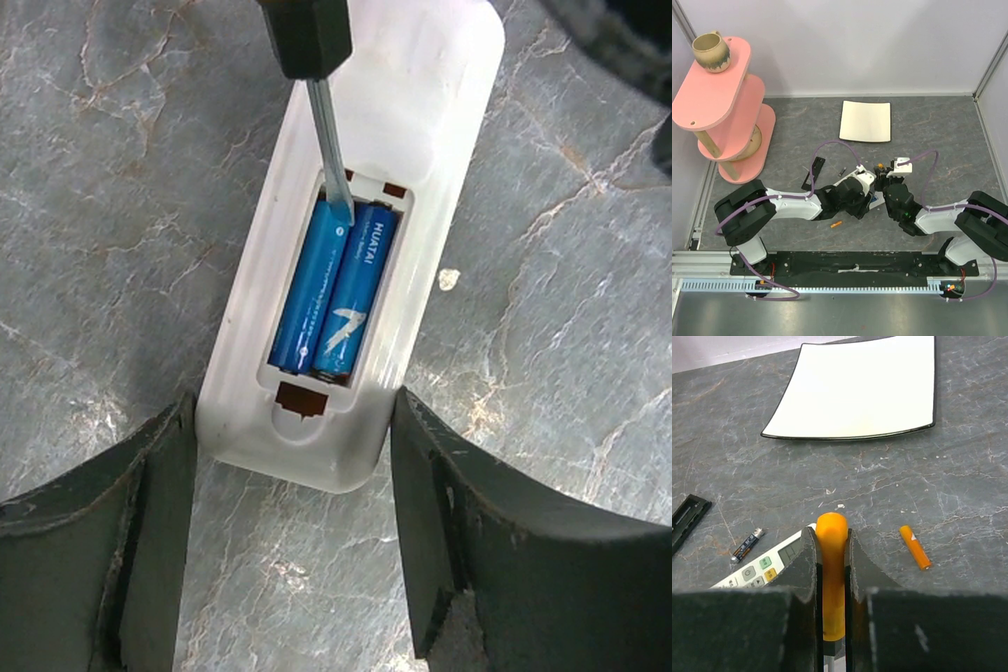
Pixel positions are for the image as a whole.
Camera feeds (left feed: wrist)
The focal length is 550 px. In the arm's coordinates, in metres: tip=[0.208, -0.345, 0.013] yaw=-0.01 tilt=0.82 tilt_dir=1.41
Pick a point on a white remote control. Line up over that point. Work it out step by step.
White remote control: at (408, 154)
Going straight down, the gripper lands at: (295, 409)
Offset right in the picture ≈ 0.028 m
Offset up in the picture ≈ 0.066 m
Picture right, in the arm's axes = (cos(yaw), sin(yaw)) = (cos(-0.01), sin(-0.01)) = (1.000, -0.010)
Picture up, in the arm's axes = (-sin(yaw), cos(yaw)) = (0.010, 1.000)
Move = offset right × picture right + offset up × picture up = 0.028 × (1.000, -0.010) + 0.066 × (0.010, 1.000) = (0.029, 0.066) m
Goal = tip + move = (0.208, -0.345) + (0.029, 0.066) = (0.237, -0.279) m
Distance to move = √(0.029² + 0.066²) = 0.072 m
Lined up before the move (within 0.02 m)? 0.072 ≥ 0.02, so no
